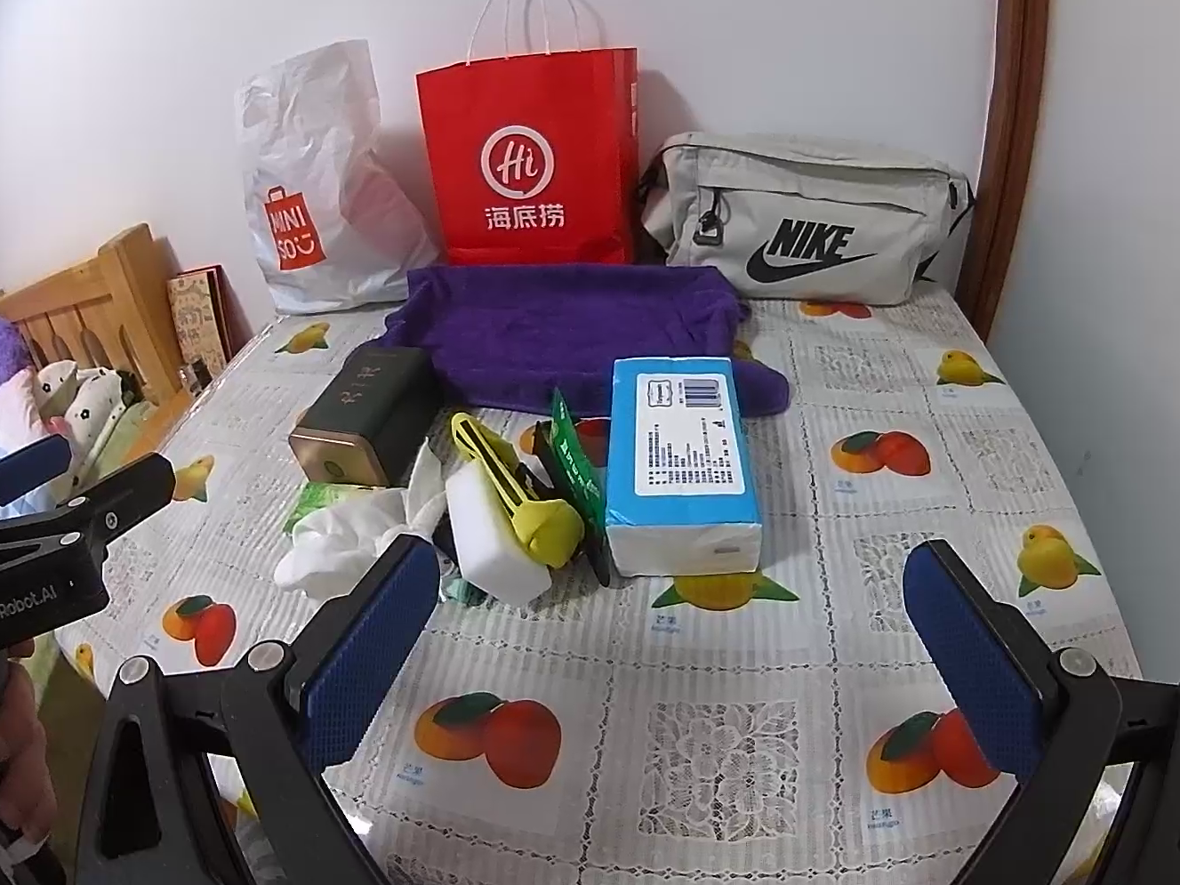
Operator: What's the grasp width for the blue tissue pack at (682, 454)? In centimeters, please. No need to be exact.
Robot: 9cm or so.
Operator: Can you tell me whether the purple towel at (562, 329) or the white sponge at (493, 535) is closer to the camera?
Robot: The nearer one is the white sponge.
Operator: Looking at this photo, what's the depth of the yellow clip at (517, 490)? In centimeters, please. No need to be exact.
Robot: Somewhere near 29cm.
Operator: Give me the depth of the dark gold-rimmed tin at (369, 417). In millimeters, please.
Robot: 355mm, roughly.
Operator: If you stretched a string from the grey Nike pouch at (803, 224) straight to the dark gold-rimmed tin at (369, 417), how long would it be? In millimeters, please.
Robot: ~458mm
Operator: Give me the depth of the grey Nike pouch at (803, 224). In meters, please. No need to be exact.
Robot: That's 0.56m.
